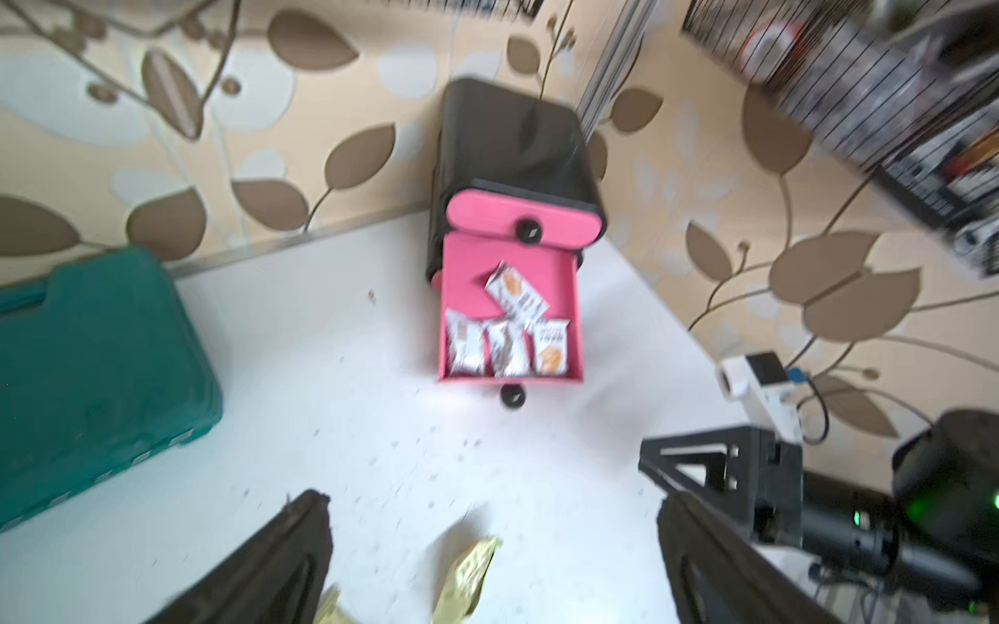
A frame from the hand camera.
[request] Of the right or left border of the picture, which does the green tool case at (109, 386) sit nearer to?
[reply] Left
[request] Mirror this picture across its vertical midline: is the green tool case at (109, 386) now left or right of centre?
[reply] Right
